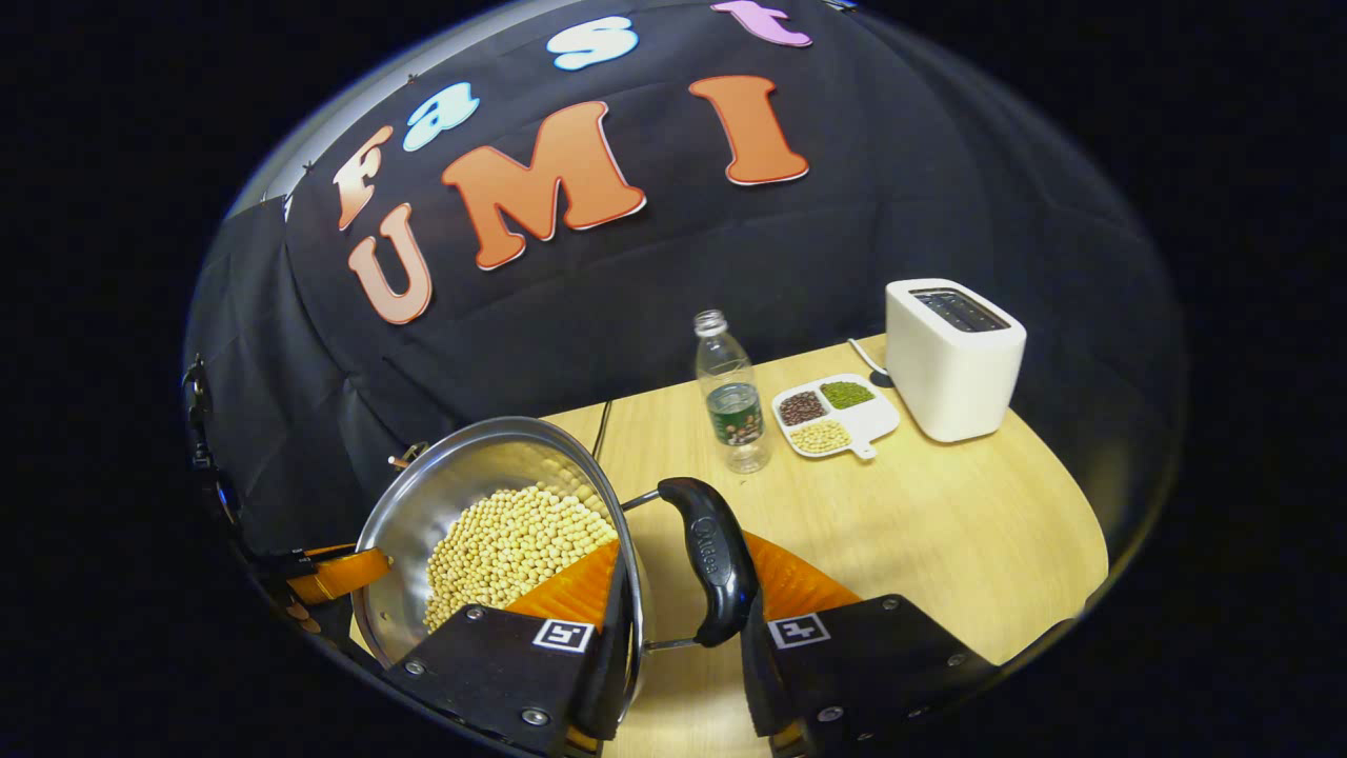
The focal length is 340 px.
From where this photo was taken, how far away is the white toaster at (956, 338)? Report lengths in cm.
Estimated at 24.8 centimeters.
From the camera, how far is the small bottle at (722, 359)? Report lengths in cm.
I'd estimate 32.8 centimeters.
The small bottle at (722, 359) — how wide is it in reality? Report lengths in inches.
About 2.1 inches, judging by the image.
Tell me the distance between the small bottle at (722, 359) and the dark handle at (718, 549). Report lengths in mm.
Close to 246 millimeters.
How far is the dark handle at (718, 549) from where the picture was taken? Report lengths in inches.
About 4.0 inches from the camera.
